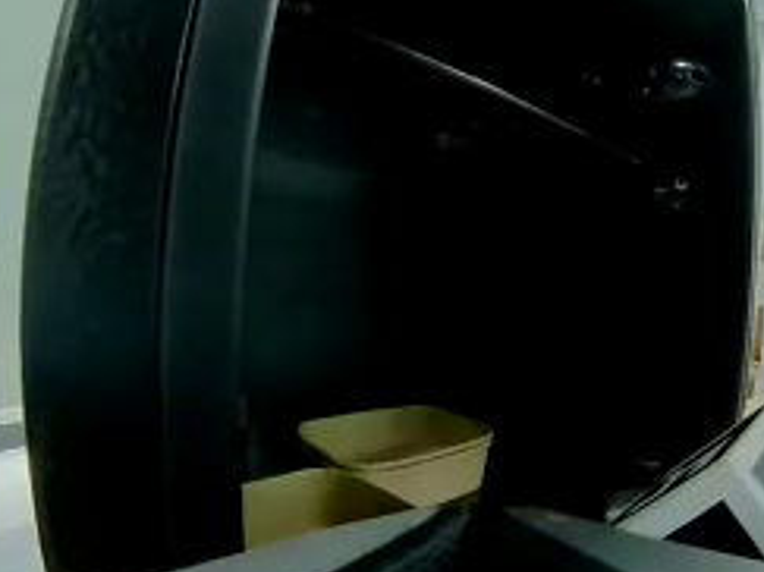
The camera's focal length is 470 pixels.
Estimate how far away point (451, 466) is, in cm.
38.7
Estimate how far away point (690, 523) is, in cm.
9.2
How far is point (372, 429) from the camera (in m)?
0.441
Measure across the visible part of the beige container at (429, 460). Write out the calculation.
True size ≈ 14.6 cm
Opposite edges: (319, 455), (485, 455)
Apparent size = 485 − 319 = 166 px
